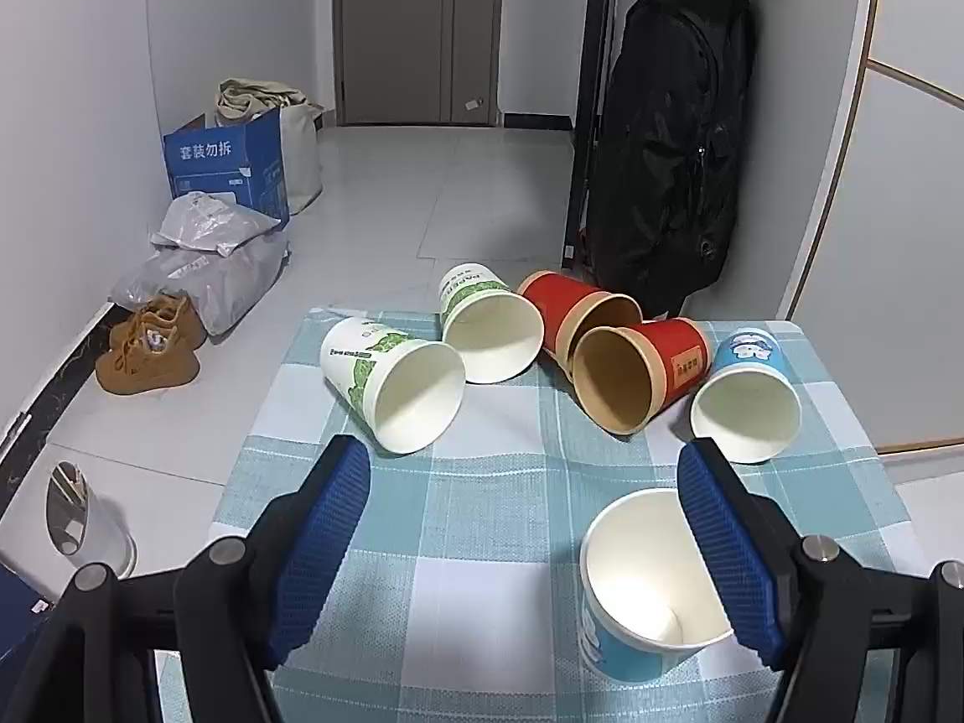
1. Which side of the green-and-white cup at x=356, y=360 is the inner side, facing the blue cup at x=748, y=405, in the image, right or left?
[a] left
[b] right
b
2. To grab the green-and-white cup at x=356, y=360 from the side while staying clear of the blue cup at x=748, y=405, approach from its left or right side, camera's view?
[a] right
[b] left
b
